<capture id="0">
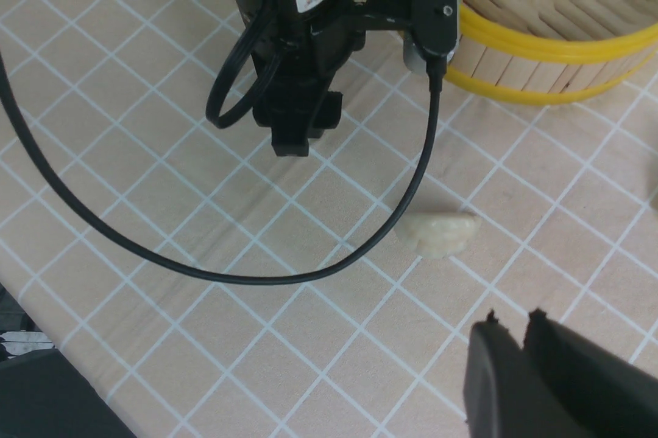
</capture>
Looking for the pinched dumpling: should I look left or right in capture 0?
right
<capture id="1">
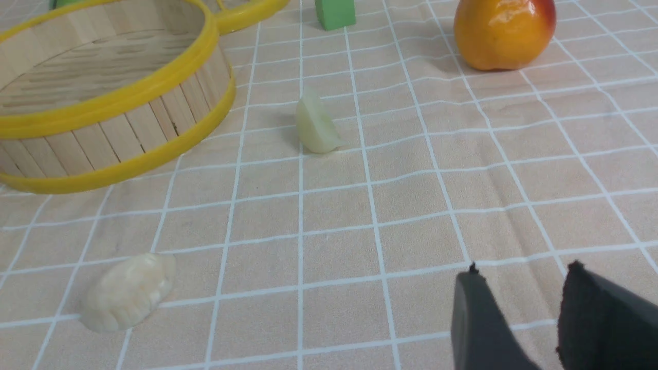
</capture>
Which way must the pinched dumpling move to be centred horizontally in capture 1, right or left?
right
